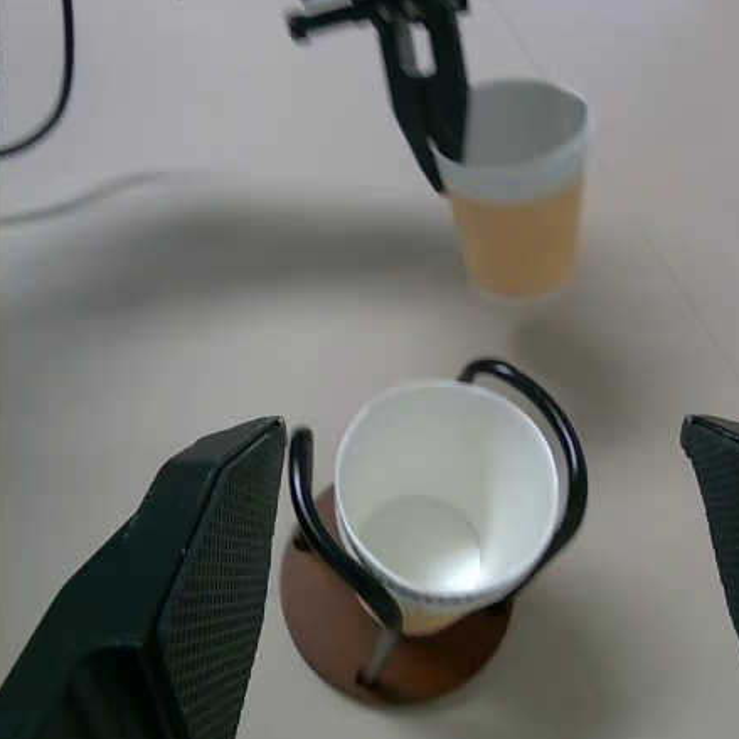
### Compute the real length of the tapered tan-yellow paper cup seen at x=514, y=191.
(a) 53.0 centimeters
(b) 31.3 centimeters
(c) 18.4 centimeters
(d) 10.9 centimeters
d

### need width of the tapered tan-yellow paper cup seen at x=514, y=191
(a) 6.5 centimeters
(b) 3.7 centimeters
a

### Estimate the camera's range to the white-rimmed paper cup seen at x=446, y=470.
(a) 27.8 centimeters
(b) 16.3 centimeters
a

